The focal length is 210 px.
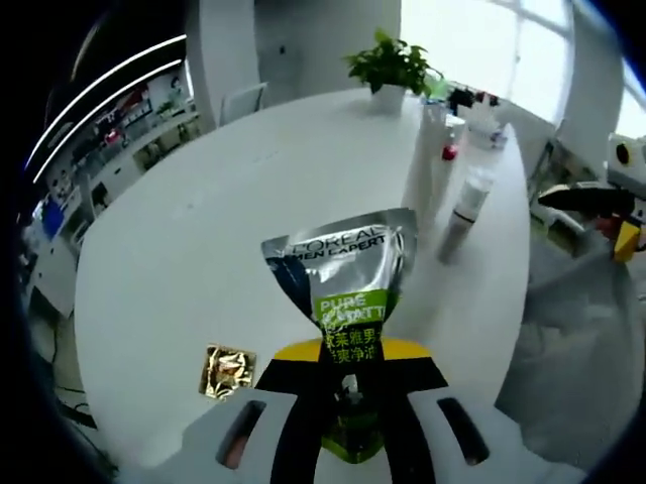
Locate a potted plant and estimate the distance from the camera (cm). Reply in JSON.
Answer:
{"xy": [389, 69], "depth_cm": 58.6}

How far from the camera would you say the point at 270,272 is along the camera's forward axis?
0.868 feet

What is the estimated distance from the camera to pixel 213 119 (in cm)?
178.2

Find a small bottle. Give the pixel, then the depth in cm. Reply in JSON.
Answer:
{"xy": [461, 216], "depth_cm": 20.5}

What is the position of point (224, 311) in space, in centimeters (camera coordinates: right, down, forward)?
(-14.9, 7.9, 22.8)

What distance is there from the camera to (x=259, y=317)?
226 mm

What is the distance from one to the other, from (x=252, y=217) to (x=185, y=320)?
199 millimetres

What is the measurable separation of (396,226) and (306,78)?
3021mm

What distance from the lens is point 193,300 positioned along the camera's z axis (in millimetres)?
233

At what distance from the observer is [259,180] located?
1.338 ft

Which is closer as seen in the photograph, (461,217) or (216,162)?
(461,217)

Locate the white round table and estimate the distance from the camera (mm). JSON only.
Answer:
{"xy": [192, 231], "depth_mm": 319}

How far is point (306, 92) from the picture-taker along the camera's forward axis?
2.295m

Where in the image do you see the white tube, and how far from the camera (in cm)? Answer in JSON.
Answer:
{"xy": [472, 195], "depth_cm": 18.4}

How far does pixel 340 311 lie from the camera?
0.365ft

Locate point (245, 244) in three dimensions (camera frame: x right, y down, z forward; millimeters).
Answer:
(-147, -5, 297)

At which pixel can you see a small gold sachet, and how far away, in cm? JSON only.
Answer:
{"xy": [228, 371], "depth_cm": 17.9}

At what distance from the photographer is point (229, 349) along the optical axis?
0.646 ft

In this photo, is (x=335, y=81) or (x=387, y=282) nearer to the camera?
(x=387, y=282)

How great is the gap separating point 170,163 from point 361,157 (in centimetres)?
72.6

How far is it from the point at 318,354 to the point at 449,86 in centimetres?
172.9

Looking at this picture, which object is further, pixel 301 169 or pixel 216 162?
pixel 216 162
